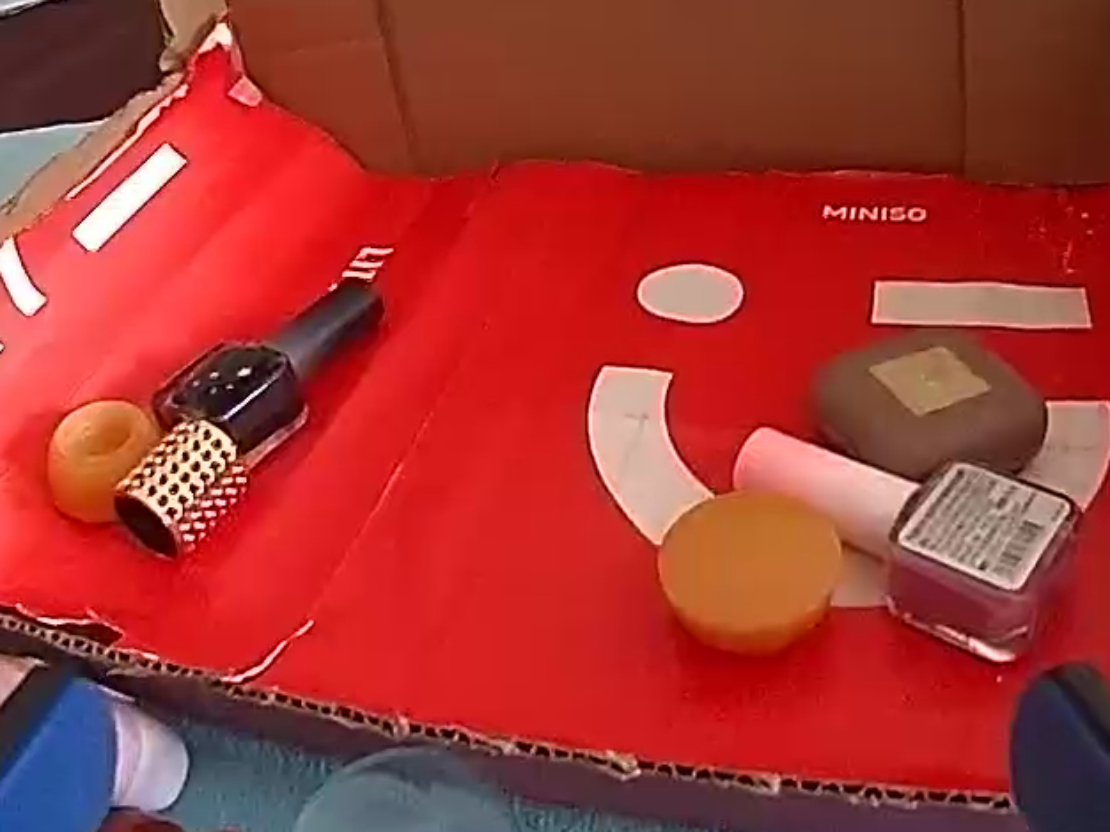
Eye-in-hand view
Scanning this image right to left, as in Arabic, would you reach the orange disc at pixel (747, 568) before or after the centre?

before

Using clock directions with 12 straight ahead, is the orange disc nearer 9 o'clock or 3 o'clock for someone in front of the camera facing it?

9 o'clock

